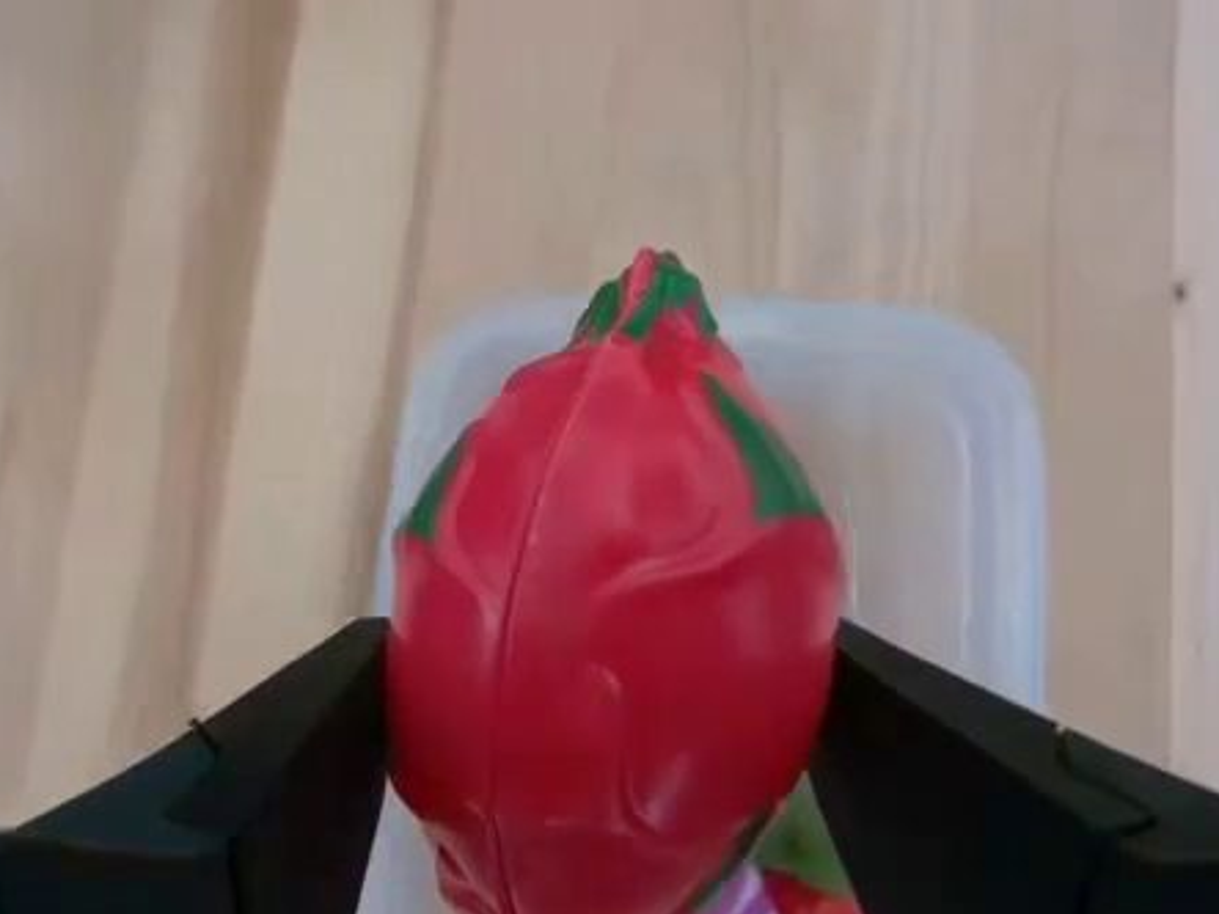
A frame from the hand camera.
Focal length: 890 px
[request] From this photo, how wide is the large red oval fruit? Use mm.
[reply] 51
[request] Give me the depth of the large red oval fruit. Use mm.
[reply] 80
